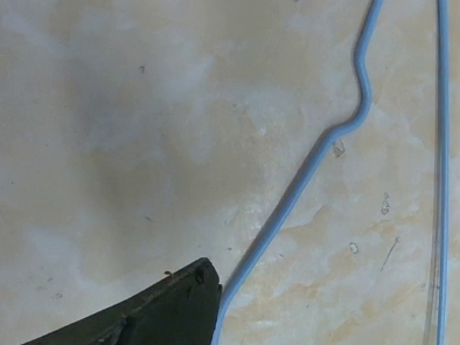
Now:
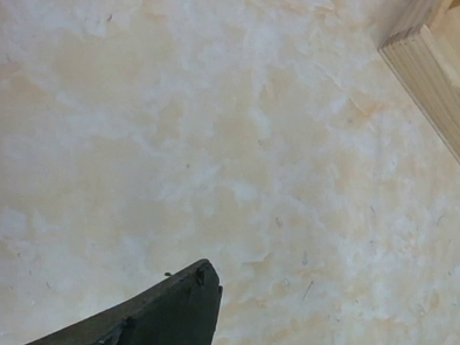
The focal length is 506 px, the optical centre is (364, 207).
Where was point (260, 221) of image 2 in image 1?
[303, 154]
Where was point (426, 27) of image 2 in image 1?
out of view
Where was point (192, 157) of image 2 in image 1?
[149, 49]
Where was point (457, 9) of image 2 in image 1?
out of view
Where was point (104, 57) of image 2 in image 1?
out of view
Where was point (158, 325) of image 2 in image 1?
on the gripper
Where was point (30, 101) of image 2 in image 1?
out of view
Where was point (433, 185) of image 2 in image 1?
out of view
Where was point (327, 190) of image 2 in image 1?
[427, 76]
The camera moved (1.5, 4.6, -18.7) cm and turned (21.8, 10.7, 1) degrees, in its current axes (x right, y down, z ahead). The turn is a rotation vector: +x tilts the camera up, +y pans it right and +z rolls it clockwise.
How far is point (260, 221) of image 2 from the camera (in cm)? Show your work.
Match in image 1: (303, 154)
Lens distortion: small
Corrected for the turn = (303, 154) rotated by (-21.8, -10.7, -1) degrees = (199, 355)
Parallax in y = 355 - 221 = 134 px
Pixels from centre = 355 - 207 = 148 px
Depth = (focal length * move down - pixels from centre * move ahead) / parallax = (506 * 4.6 - 148 * (-18.7)) / 134 = (2327.6 - (-2767.6)) / 134 = 5095.2 / 134 = 38.0 cm
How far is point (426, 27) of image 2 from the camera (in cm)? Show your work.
Match in image 1: out of view, so can't triangulate
Depth by eye: about 46.6 cm
